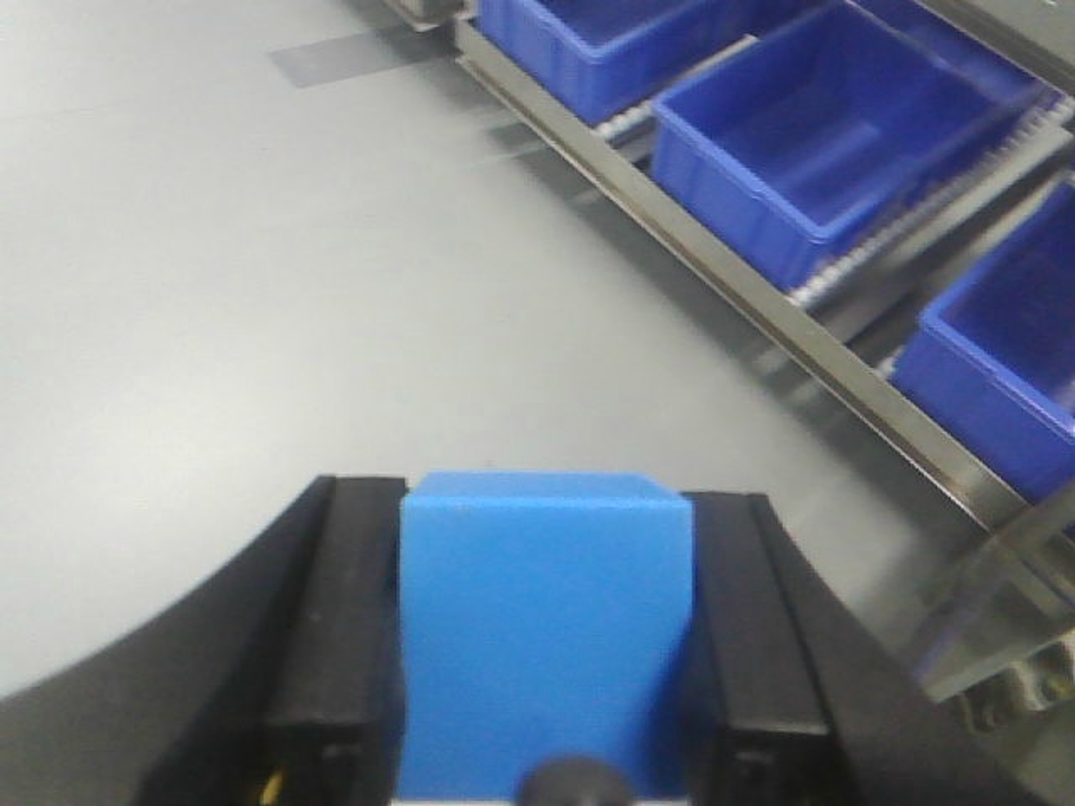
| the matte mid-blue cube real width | 3.6 cm |
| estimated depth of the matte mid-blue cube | 10.7 cm |
